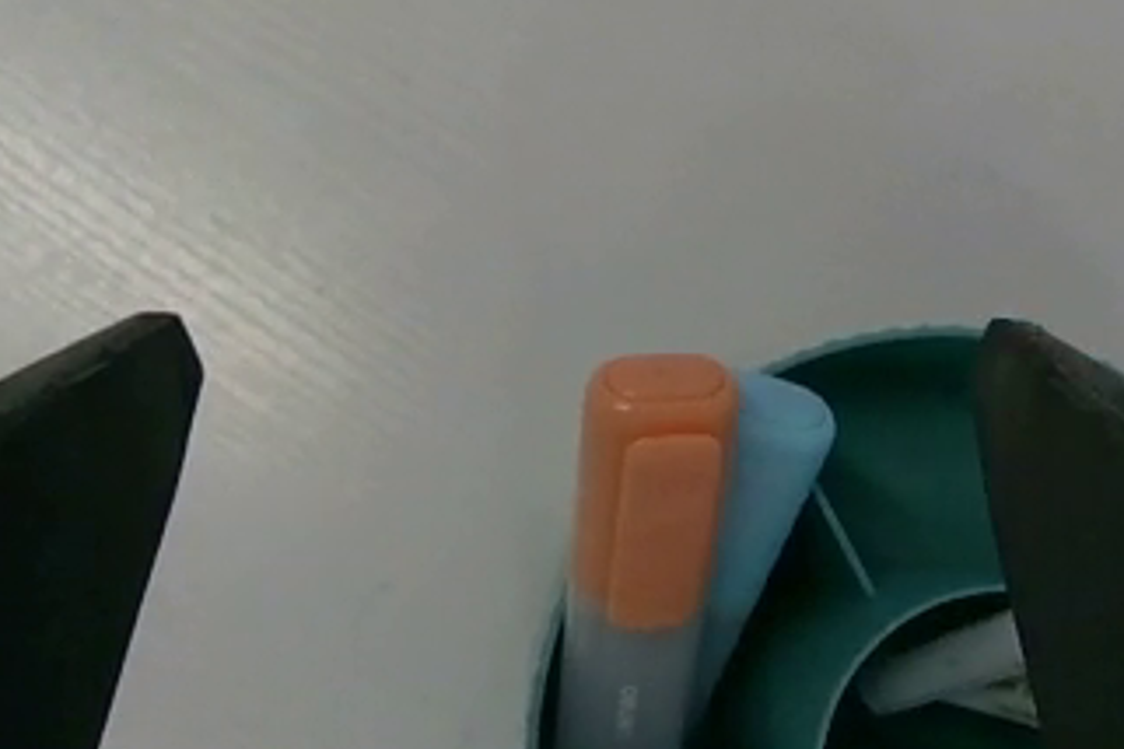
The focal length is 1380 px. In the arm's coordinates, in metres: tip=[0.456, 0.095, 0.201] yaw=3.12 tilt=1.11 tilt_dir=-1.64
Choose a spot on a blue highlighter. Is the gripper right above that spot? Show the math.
Blue highlighter: at (789, 428)
Going straight down, the gripper lands at: (535, 436)
Offset right in the image ≈ 0.037 m
Offset up in the image ≈ -0.004 m
Image right, in the arm's axes = (cos(yaw), sin(yaw)) = (cos(3.12), sin(3.12)) = (-1.000, 0.022)
Image up, in the arm's axes = (-sin(yaw), cos(yaw)) = (-0.022, -1.000)
Move = offset right · image right + offset up · image up = 0.037 · (-1.000, 0.022) + (-0.004) · (-0.022, -1.000) = (-0.037, 0.005) m
New position = tip + move = (0.456, 0.095) + (-0.037, 0.005) = (0.419, 0.100) m
Length of the move = √((-0.037)² + 0.005²) = 0.037 m
Lined up (within 0.02 m)? 0.037 ≥ 0.02, so no
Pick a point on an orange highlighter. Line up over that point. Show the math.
Orange highlighter: at (656, 411)
Going straight down, the gripper lands at: (535, 436)
Offset right in the image ≈ 0.014 m
Offset up in the image ≈ -0.003 m
Image right, in the arm's axes = (cos(yaw), sin(yaw)) = (cos(3.12), sin(3.12)) = (-1.000, 0.022)
Image up, in the arm's axes = (-sin(yaw), cos(yaw)) = (-0.022, -1.000)
Move = offset right · image right + offset up · image up = 0.014 · (-1.000, 0.022) + (-0.003) · (-0.022, -1.000) = (-0.014, 0.003) m
New position = tip + move = (0.456, 0.095) + (-0.014, 0.003) = (0.442, 0.098) m
Length of the move = √((-0.014)² + 0.003²) = 0.014 m
Lined up to begin with (within 0.02 m)? 0.014 < 0.02, so yes
